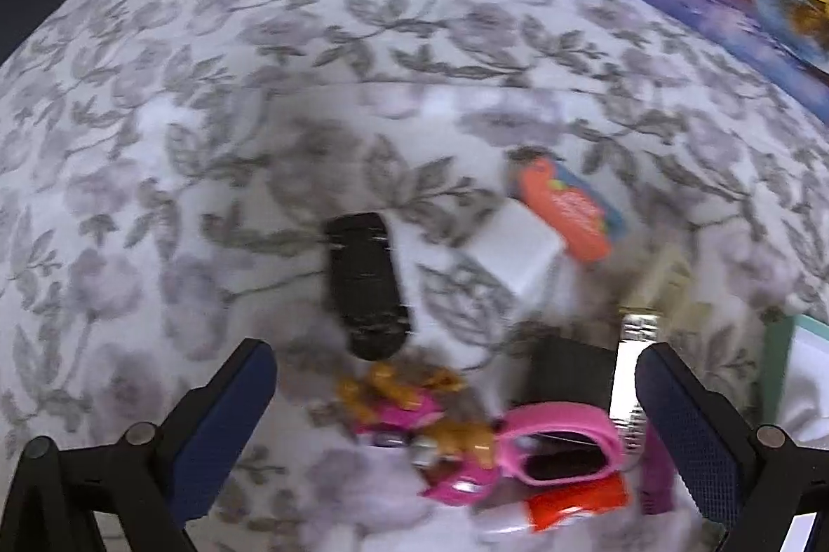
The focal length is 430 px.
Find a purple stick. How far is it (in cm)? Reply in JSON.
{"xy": [655, 473], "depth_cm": 18.5}
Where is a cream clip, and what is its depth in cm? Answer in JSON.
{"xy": [662, 284], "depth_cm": 21.4}
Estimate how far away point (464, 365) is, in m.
0.214
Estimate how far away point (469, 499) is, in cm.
15.4
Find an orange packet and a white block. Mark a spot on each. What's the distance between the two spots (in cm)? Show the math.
Orange packet: pixel (567, 203), depth ≈ 24.0 cm
White block: pixel (518, 245), depth ≈ 22.0 cm
Offset across the image ≈ 3.9 cm
Depth offset = 24.0 - 22.0 = 2.0 cm
Distance = sqrt(offset across the image^2 + depth offset^2) = sqrt(3.9^2 + 2.0^2) = 4.4 cm
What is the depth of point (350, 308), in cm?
20.0
